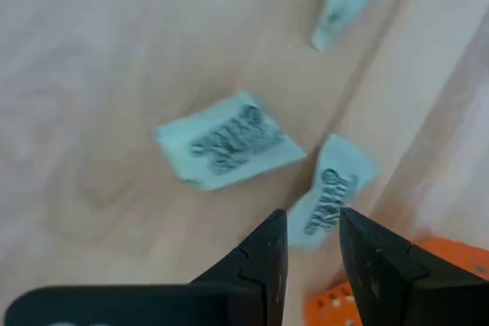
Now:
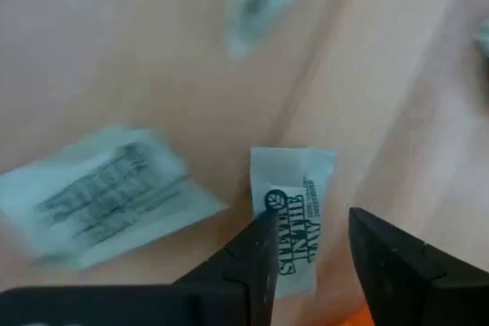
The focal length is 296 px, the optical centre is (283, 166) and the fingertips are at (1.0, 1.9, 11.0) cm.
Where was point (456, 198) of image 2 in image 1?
[477, 184]
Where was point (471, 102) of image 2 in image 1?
out of view
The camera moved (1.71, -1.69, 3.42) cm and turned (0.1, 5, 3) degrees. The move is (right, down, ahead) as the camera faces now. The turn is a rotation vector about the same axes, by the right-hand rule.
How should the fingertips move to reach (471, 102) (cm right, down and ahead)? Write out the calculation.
In image 1: out of view, so can't triangulate
Depth by eye ≈ 12.6 cm
Right of the camera = (x − centre x) × depth / focal length = (471 − 283) × 12.6 / 296 = 8.0 cm
Down from the camera = (y − centre y) × depth / focal length = (102 − 166) × 12.6 / 296 = -2.7 cm
From the fingertips = (right, down, depth) − fingertips = (8.0, -2.7, 12.6) − (1.0, 1.9, 11.0) = (7.0, -4.6, 1.6) cm
Would the fingertips close on that exact spot? no
